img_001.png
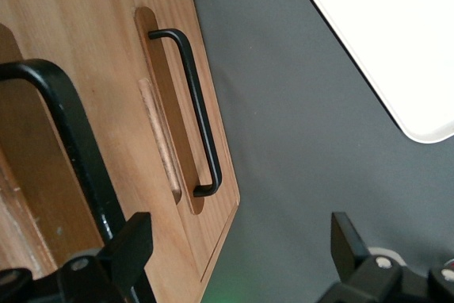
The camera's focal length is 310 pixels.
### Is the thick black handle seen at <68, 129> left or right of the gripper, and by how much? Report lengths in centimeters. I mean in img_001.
7.3 cm left, more or less.

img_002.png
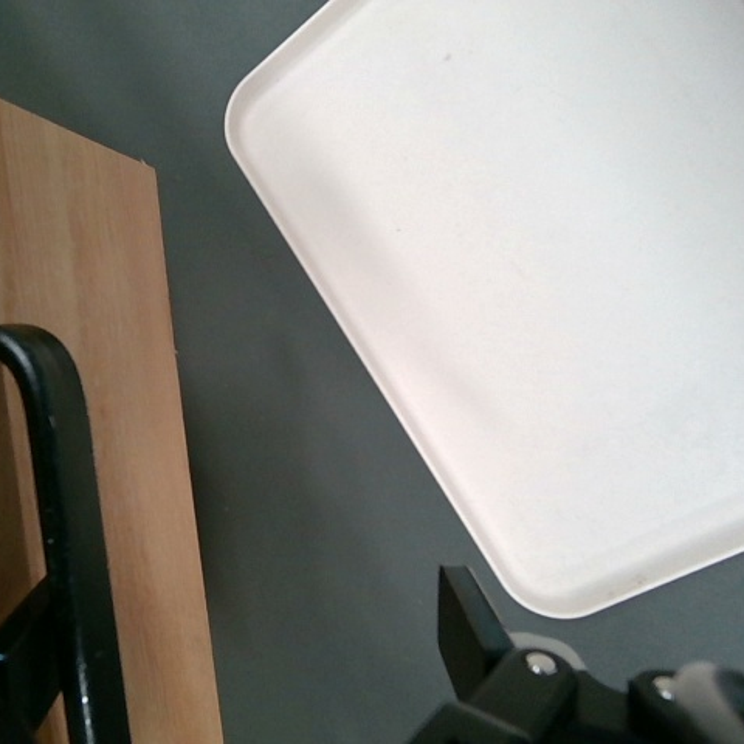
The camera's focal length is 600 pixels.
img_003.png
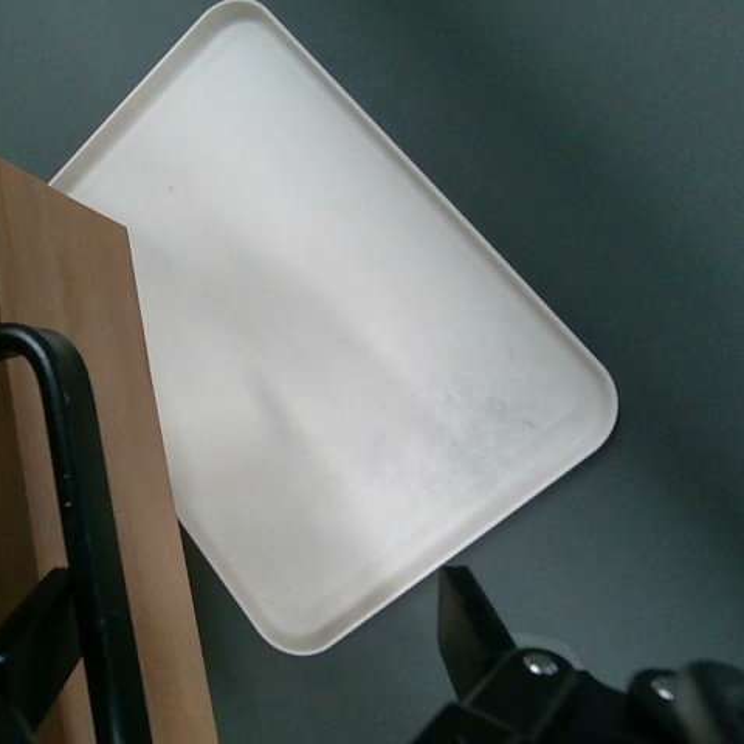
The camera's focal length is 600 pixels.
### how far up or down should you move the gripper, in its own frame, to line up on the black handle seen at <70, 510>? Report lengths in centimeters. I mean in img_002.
Estimate: 2.9 cm up.

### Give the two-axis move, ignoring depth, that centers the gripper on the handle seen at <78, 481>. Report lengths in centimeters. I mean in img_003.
3.8 cm left and 3.2 cm up, roughly.

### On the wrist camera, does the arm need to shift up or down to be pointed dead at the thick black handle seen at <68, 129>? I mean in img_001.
Up in the wrist-cam view.

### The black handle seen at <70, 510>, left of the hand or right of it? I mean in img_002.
My answer: left.

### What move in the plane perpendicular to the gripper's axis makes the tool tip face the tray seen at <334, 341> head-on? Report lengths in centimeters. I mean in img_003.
The move is 3.4 cm right and 4.3 cm up.

